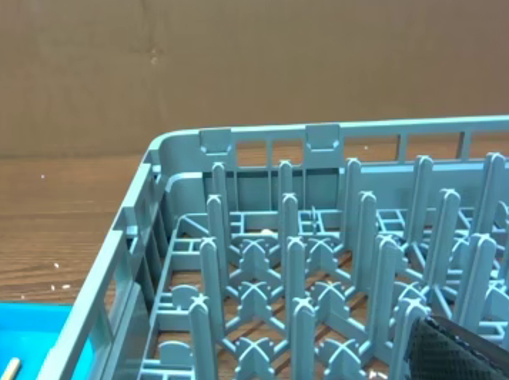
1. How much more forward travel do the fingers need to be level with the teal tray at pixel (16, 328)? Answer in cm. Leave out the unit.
20.1
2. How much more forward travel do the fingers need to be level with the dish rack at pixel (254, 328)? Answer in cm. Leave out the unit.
17.9
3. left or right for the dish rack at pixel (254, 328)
right
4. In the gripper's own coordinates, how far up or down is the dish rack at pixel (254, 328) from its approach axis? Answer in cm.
down by 16.5
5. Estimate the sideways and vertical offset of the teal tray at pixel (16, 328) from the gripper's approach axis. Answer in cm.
left by 13.6, down by 18.8
